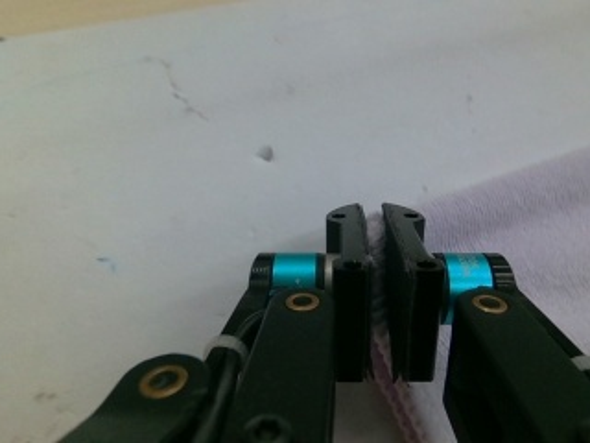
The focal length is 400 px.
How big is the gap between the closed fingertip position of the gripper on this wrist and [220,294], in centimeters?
4.2

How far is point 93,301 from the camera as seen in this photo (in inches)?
4.40

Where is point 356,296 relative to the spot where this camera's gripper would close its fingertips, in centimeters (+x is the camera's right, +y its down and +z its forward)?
(-0.9, 0.7, -3.8)

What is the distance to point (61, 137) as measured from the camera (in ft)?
0.469

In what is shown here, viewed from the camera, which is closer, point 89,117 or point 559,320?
point 559,320

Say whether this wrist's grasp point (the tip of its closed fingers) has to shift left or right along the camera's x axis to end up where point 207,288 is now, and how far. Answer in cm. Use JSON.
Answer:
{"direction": "left", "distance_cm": 4.4}

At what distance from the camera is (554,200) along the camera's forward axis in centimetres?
11.5

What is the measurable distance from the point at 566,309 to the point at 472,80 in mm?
105

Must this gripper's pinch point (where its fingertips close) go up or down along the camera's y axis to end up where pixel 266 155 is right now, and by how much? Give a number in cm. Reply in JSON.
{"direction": "up", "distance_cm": 3.0}

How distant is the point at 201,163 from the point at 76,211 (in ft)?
0.131

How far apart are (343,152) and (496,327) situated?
0.090 m

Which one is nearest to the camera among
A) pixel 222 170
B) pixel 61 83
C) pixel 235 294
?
pixel 235 294

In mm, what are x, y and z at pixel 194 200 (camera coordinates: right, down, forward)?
(-31, -7, 129)

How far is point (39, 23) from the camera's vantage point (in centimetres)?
18.0

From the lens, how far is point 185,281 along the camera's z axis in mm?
114

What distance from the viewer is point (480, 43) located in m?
0.173

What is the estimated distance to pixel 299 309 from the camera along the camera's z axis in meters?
0.067

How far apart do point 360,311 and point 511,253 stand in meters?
0.055

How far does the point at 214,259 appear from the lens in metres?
0.118

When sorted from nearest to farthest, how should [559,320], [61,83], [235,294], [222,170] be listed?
[559,320], [235,294], [222,170], [61,83]

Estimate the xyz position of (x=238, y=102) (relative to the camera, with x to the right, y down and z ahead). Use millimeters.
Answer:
(-21, -45, 152)

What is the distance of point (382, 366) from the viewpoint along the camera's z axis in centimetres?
8.5

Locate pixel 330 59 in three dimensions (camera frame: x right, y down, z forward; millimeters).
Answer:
(15, -67, 166)

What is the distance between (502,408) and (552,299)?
0.055 meters

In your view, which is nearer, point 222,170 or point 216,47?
point 222,170

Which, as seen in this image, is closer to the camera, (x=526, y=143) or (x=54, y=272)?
(x=54, y=272)

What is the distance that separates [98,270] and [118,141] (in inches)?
1.91
